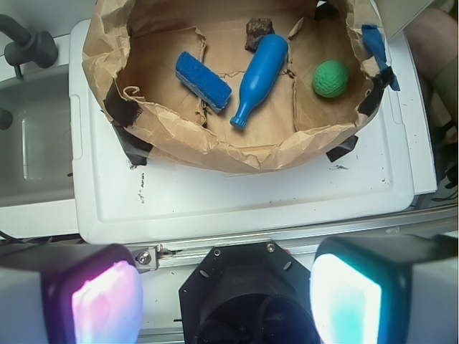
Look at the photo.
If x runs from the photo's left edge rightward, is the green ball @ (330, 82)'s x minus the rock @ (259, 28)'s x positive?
yes
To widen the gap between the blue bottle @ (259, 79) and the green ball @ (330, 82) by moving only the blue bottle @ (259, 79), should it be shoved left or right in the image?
left
